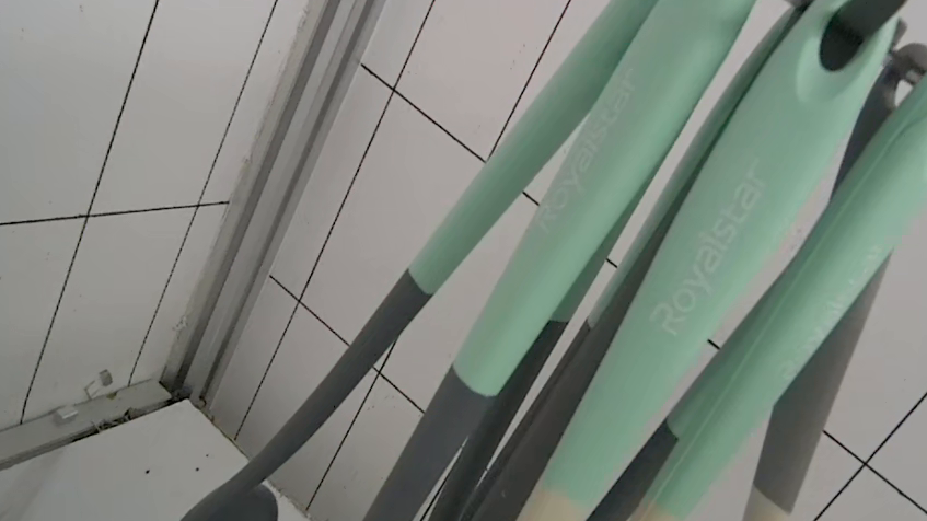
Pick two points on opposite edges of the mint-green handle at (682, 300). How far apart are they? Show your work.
True span ~ 8.9 cm
Edges: (563, 492), (827, 67)
Span in pixels = sqrt((827 - 563)**2 + (492 - 67)**2) = 500 px
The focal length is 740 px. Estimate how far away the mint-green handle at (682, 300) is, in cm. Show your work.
Distance = focal length * true span / span in pixels = 740 * 8.9 / 500 = 13.2 cm
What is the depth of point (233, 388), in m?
0.564
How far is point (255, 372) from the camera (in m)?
0.555
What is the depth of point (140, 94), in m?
0.419
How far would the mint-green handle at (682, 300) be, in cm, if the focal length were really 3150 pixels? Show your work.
Distance = focal length * true span / span in pixels = 3150 * 8.9 / 500 = 56.1 cm
